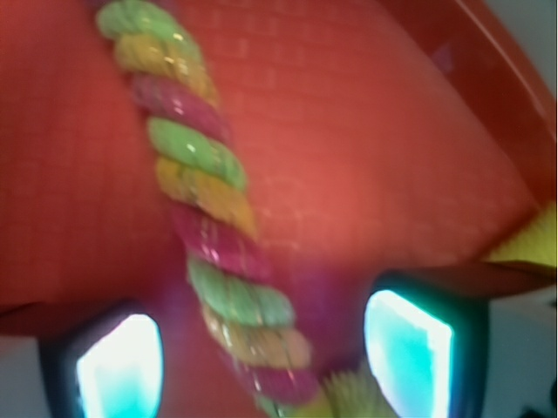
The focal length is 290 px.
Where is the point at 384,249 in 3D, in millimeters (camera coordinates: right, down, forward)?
(32, 10, 77)

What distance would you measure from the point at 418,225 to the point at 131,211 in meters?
0.076

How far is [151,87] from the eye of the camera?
0.061m

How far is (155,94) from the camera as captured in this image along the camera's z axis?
6.1cm

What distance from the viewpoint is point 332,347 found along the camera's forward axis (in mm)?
73

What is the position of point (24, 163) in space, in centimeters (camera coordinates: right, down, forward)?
(-5.9, -1.2, 6.6)

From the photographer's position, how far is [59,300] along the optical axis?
0.065 metres

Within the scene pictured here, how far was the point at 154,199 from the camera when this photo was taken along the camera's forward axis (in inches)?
2.74

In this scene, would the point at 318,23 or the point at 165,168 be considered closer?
the point at 165,168

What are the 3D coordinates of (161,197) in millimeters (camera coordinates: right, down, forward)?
(-25, -4, 70)

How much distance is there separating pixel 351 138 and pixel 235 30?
0.143ft

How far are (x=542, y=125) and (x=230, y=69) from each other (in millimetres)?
92

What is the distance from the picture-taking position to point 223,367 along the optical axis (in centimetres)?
6.9

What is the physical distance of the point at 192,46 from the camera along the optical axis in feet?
0.204

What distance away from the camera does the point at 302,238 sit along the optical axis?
0.074 m

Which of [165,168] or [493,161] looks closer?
[165,168]

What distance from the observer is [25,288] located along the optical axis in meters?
0.064

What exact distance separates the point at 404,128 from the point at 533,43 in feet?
0.167

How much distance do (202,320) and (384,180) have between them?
0.198ft

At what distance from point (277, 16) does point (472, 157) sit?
0.071 meters
